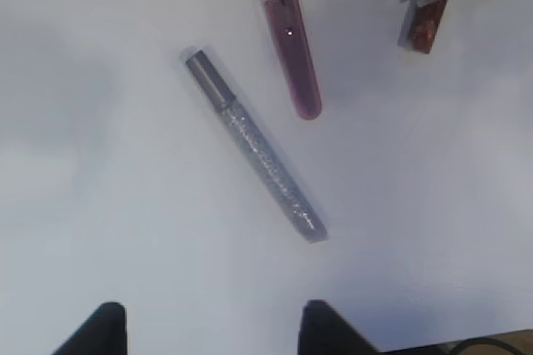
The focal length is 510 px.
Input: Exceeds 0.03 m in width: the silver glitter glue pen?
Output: no
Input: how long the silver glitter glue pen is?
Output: about 0.127 m
